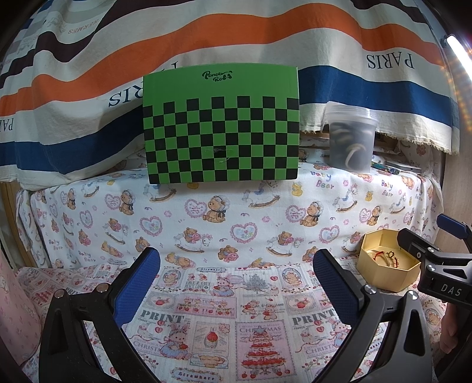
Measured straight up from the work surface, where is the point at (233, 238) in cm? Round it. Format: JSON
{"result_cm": 5}
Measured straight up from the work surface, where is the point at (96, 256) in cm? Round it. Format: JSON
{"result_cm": 0}
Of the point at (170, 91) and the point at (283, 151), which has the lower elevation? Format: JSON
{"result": "point at (283, 151)"}
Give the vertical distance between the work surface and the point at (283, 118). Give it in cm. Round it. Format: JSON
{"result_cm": 20}
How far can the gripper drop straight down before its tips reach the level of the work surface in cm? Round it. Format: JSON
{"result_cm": 11}
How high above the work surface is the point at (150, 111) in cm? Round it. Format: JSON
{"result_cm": 22}
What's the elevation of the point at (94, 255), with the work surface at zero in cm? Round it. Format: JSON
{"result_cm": 0}
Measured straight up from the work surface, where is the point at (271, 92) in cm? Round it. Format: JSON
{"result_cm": 23}
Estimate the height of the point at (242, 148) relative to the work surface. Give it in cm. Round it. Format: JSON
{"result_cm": 17}
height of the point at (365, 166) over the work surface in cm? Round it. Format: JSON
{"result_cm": 15}
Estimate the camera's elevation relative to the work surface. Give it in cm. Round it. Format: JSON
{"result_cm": 18}
